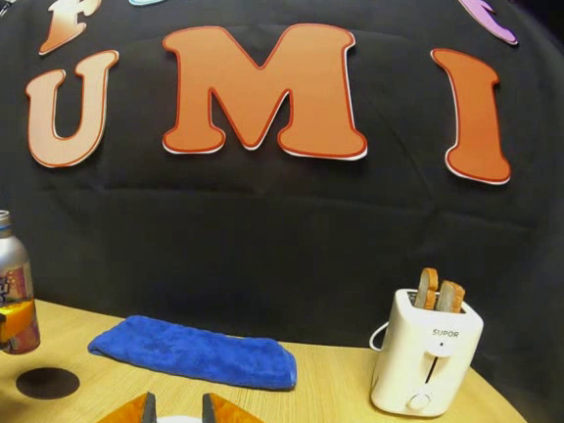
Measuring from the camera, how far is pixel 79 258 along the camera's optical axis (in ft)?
1.814

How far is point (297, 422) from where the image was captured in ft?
0.982

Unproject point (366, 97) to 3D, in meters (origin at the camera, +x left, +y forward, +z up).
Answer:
(-0.154, 0.476, 0.213)

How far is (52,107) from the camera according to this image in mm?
547

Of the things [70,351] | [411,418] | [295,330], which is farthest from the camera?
[295,330]

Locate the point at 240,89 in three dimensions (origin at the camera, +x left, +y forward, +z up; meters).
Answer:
(0.055, 0.504, 0.240)

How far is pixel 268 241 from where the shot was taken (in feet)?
1.724

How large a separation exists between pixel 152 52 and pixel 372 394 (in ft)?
2.502

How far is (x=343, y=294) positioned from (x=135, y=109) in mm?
542

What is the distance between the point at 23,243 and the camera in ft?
1.818

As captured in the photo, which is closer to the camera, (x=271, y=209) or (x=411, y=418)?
(x=411, y=418)

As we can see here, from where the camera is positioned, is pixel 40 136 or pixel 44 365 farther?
pixel 40 136

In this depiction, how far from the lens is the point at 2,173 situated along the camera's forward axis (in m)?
0.559

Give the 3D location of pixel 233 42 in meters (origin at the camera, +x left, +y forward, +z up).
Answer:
(0.055, 0.502, 0.359)

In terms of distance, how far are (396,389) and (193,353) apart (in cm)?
31.7

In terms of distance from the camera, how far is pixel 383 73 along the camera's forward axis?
46.8 cm

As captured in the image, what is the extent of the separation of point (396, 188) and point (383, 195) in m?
0.026

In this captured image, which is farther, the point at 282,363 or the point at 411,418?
the point at 282,363

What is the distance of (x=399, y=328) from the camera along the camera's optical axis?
13.49 inches

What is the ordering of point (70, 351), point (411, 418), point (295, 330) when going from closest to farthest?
point (411, 418) < point (70, 351) < point (295, 330)

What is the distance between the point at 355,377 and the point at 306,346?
13.7 centimetres

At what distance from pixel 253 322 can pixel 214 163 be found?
1.089 feet

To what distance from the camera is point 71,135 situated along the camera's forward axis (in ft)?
1.792
